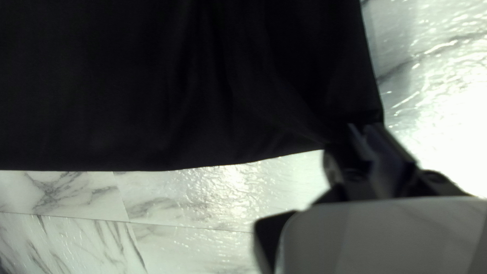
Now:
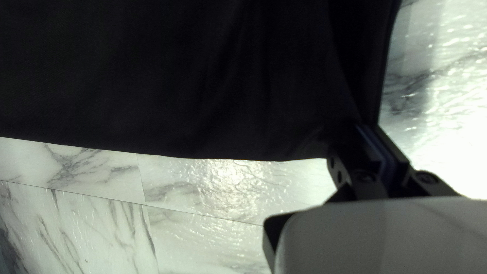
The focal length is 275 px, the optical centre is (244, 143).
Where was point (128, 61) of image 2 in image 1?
[93, 88]
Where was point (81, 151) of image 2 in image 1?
[61, 176]
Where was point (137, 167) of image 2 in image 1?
[116, 187]
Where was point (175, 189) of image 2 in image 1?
[155, 205]
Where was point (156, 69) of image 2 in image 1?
[120, 94]
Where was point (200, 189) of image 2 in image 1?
[179, 202]
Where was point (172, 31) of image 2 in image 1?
[131, 57]
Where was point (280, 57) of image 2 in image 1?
[235, 76]
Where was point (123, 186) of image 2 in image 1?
[106, 206]
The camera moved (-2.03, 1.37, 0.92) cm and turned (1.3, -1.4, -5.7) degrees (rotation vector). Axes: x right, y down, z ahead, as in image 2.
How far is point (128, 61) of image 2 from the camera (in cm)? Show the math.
Match in image 1: (93, 88)
Lens distortion: small
Without the rotation = (93, 88) rotated by (-1.3, 1.4, 5.7) degrees = (108, 81)
Shift in x = 108 - 128 = -20 px
Pixels from centre = 108 - 244 = -136 px
Depth = (focal length · move right - pixels from centre · move ahead) / shift = (275 · (-2.03) - (-136) · 0.92) / (-20) = (-558.25 - (-125.12)) / (-20) = -433.13 / (-20) = 21.7 cm
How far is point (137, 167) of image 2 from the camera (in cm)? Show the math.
Match in image 1: (116, 187)
Lens distortion: small
Without the rotation = (116, 187) rotated by (-1.3, 1.4, 5.7) degrees = (120, 180)
Shift in x = 120 - 137 = -17 px
Pixels from centre = 120 - 244 = -124 px
Depth = (focal length · move right - pixels from centre · move ahead) / shift = (275 · (-2.03) - (-124) · 0.92) / (-17) = (-558.25 - (-114.08)) / (-17) = -444.17 / (-17) = 26.1 cm
